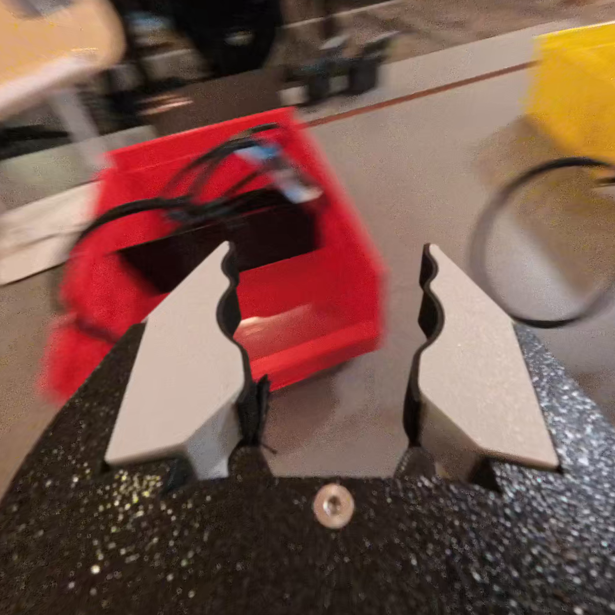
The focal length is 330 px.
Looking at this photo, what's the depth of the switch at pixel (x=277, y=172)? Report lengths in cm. It's about 26.4 centimeters away.
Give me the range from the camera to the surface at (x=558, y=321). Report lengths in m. Around 0.284 meters.
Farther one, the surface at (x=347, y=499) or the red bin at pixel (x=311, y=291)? I think the red bin at pixel (x=311, y=291).
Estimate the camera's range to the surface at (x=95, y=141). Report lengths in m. Close to 0.472 meters.
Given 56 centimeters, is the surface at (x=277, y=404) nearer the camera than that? Yes.
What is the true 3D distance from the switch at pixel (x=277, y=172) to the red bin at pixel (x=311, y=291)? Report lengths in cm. Estimated: 12.7 centimeters.
